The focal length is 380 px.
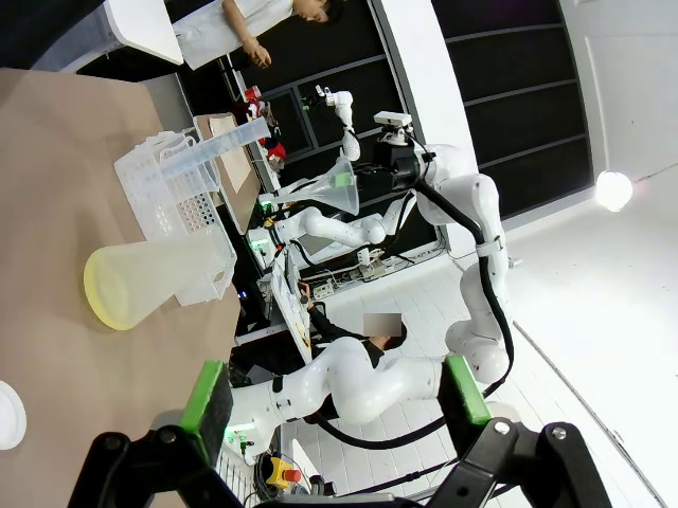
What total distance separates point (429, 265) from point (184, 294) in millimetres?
4654

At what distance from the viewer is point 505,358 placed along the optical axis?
709 millimetres

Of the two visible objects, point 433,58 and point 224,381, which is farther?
point 433,58

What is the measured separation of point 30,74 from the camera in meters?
0.329

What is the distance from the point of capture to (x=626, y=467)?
1805 millimetres

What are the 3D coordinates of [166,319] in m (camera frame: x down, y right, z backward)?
(0.089, -0.262, -0.552)

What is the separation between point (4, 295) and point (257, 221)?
81.33 inches

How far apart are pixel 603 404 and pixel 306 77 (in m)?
4.298

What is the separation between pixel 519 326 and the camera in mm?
3485

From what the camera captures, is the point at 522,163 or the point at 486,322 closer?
the point at 486,322

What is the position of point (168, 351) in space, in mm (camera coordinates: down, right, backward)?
(133, -245, -518)

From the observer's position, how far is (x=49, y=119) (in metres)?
0.364

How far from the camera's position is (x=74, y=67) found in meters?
0.821

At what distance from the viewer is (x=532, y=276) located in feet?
13.315

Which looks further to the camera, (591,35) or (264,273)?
(591,35)

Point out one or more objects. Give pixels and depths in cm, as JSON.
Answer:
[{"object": "solution", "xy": [104, 301], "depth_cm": 38.1}]

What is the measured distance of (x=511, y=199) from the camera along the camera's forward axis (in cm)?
499.8

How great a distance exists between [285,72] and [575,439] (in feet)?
14.544
